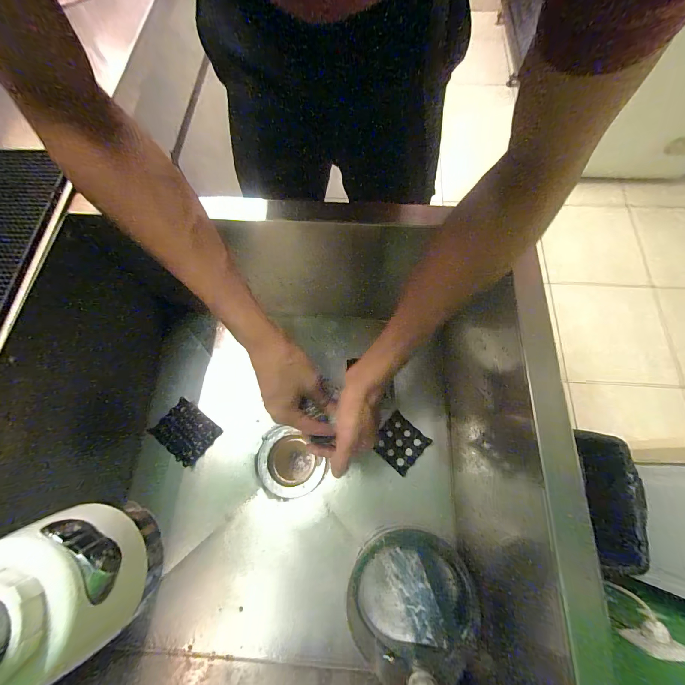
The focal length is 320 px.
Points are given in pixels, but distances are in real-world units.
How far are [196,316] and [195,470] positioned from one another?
0.257 meters

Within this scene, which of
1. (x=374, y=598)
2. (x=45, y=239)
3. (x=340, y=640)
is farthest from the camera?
(x=340, y=640)

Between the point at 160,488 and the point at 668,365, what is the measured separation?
166.7 centimetres

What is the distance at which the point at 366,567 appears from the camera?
16.46 inches

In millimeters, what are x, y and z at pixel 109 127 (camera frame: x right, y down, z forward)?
(-211, -195, 293)

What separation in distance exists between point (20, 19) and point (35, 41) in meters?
0.012

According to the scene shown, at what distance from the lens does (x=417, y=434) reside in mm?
520

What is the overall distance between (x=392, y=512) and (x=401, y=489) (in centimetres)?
3.6

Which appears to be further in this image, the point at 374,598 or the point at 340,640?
the point at 340,640

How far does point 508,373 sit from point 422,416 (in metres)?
0.152

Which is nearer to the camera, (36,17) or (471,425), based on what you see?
(36,17)

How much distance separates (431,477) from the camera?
50.9cm

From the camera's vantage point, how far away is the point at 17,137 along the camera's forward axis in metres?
0.582

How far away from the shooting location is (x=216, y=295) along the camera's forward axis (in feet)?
1.105

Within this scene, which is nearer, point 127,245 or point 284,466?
point 127,245

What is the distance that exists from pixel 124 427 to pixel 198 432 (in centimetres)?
10.1

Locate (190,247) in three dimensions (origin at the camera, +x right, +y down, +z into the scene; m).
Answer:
(-0.155, -0.097, 0.330)

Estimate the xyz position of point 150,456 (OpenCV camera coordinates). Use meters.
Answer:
(-0.287, 0.170, 0.482)

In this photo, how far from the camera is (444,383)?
552mm

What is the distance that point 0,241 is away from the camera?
0.506 m

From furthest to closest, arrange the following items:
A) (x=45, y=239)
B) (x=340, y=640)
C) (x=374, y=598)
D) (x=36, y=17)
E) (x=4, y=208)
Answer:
(x=4, y=208)
(x=340, y=640)
(x=374, y=598)
(x=45, y=239)
(x=36, y=17)

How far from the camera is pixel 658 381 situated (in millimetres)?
1218

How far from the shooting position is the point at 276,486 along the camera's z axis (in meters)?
0.501
